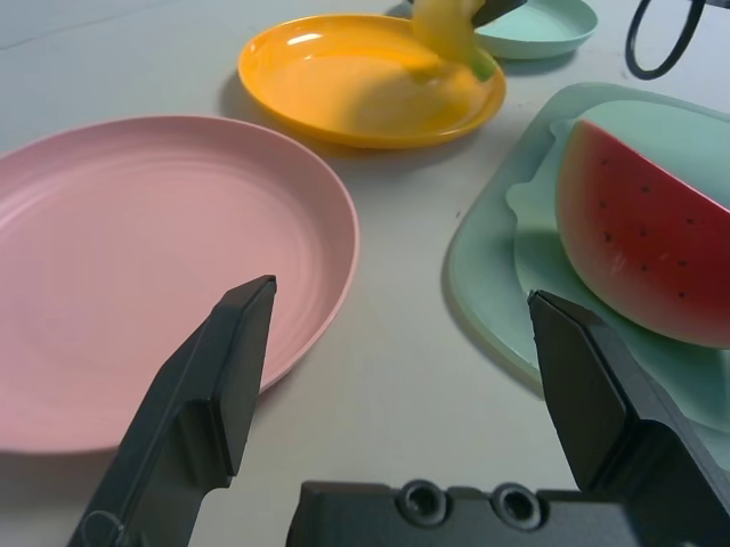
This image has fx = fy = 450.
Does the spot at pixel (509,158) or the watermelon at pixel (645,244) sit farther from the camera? spot at pixel (509,158)
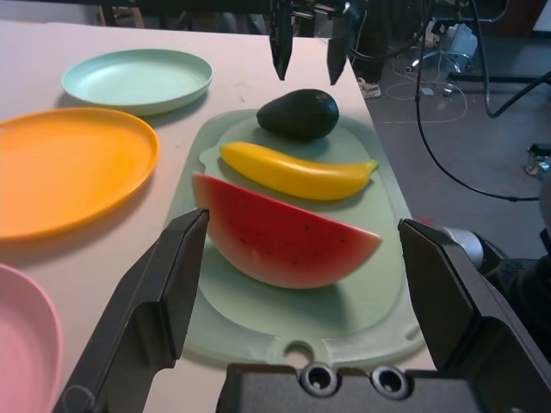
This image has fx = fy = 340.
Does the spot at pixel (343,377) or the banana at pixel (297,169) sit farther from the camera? banana at pixel (297,169)
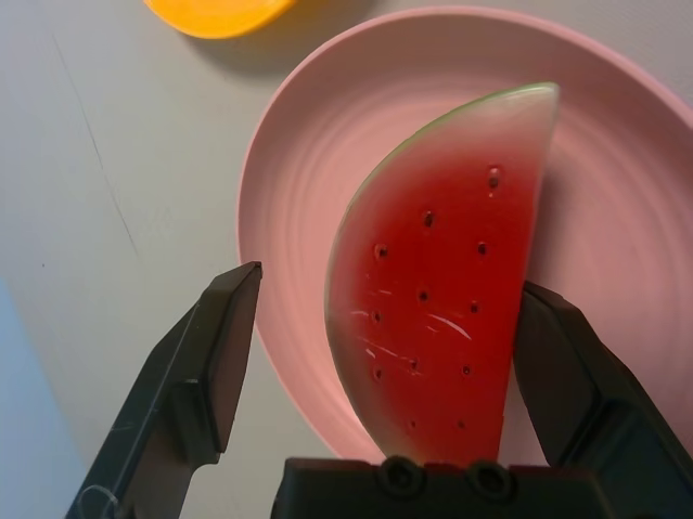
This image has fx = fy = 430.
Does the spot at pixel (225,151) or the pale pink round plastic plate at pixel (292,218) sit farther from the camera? spot at pixel (225,151)
